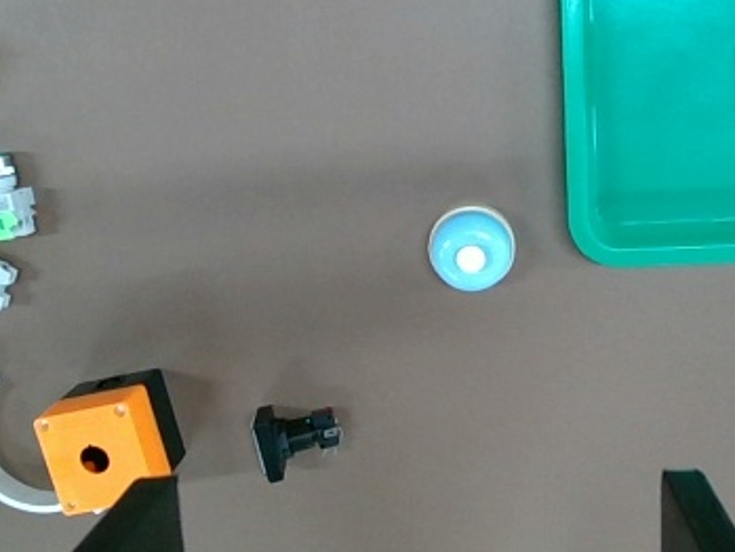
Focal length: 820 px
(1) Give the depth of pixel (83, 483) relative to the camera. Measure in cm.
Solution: 64.2 cm
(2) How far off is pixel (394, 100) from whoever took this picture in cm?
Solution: 59.0 cm
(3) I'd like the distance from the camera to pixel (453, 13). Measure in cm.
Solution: 56.6 cm
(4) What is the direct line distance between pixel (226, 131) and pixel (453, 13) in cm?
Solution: 19.0 cm
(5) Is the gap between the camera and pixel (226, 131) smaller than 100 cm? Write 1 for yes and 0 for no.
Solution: 1
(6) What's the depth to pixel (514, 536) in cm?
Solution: 67.6 cm
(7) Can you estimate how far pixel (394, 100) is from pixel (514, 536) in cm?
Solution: 36.5 cm
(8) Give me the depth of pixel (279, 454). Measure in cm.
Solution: 64.8 cm
